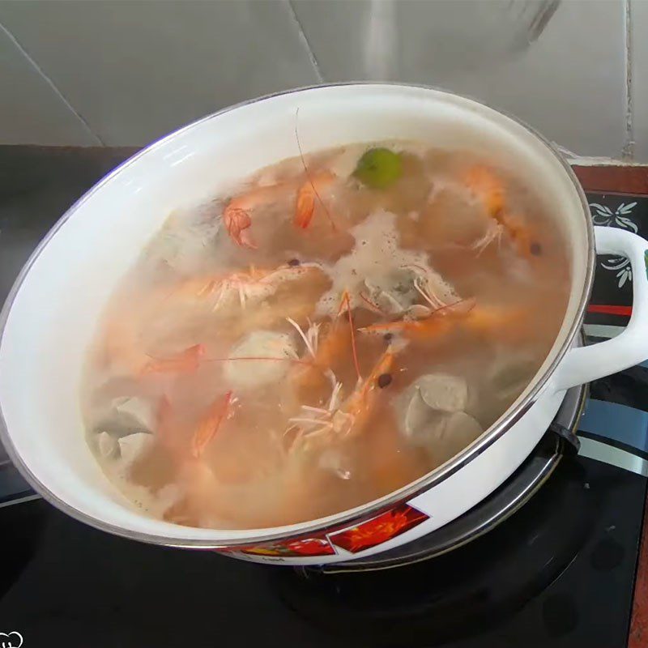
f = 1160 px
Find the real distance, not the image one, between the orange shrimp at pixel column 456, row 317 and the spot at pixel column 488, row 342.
About 24 millimeters
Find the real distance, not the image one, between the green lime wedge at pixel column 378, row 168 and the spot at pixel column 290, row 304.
About 97 millimeters
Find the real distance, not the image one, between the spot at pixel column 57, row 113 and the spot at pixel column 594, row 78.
About 411 millimeters
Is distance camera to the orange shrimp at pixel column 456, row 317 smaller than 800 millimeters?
Yep
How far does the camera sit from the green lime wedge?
About 666 millimeters
